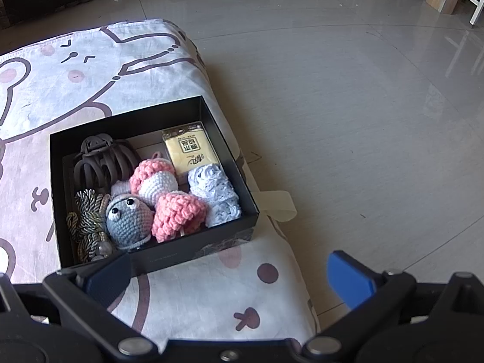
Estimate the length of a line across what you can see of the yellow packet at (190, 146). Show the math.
Real span ≈ 5.4 cm
Endpoints: (169, 155), (209, 140)
Span in the image = √((209 - 169)² + (155 - 140)²) = 43 px
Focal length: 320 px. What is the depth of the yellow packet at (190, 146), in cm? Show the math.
Depth = focal length · real span / span in the image = 320 · 5.4 / 43 = 40.2 cm
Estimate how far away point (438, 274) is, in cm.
51.7
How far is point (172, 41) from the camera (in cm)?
58.9
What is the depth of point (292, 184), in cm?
62.4
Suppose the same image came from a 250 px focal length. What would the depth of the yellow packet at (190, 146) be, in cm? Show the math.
Depth = focal length · real span / span in the image = 250 · 5.4 / 43 = 31.4 cm
